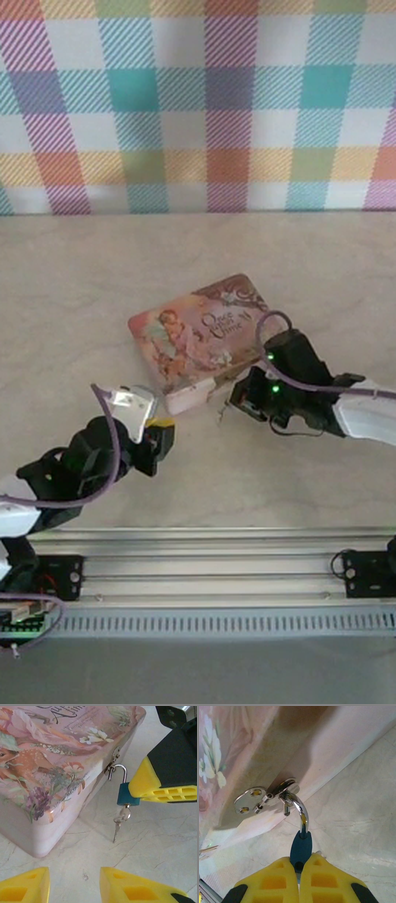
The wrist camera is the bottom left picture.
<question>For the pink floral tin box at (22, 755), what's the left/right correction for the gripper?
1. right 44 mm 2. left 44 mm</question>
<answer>2. left 44 mm</answer>
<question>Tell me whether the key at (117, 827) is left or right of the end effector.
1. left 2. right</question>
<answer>2. right</answer>
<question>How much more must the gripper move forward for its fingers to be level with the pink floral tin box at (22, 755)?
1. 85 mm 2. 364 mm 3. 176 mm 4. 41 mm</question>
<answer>1. 85 mm</answer>
